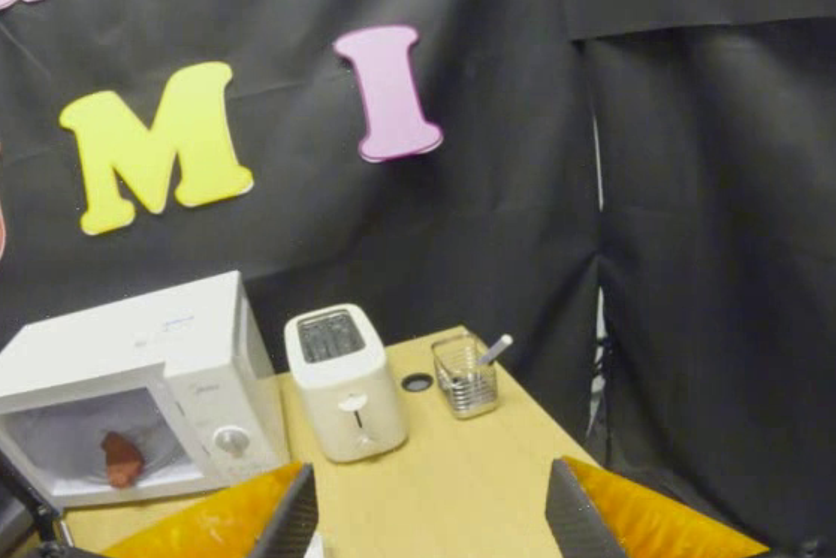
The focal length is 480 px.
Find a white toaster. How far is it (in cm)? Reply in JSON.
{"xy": [347, 379], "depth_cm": 58.0}
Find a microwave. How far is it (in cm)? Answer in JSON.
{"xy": [157, 362], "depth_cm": 46.6}
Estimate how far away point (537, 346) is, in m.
1.175
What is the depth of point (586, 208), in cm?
107.0
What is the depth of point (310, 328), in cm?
72.1
